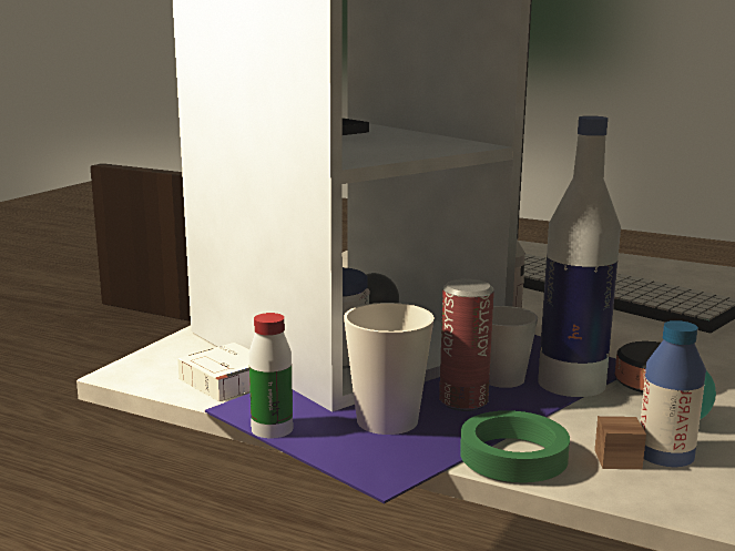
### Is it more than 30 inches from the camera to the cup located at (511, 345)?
Yes

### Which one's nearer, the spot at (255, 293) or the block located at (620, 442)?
block located at (620, 442)

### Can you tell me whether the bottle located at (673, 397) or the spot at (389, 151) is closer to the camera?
bottle located at (673, 397)

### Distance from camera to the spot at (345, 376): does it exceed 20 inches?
Yes

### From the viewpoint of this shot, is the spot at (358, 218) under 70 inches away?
Yes

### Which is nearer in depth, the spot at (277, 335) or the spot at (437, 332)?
spot at (277, 335)

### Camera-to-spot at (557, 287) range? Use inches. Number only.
39.3

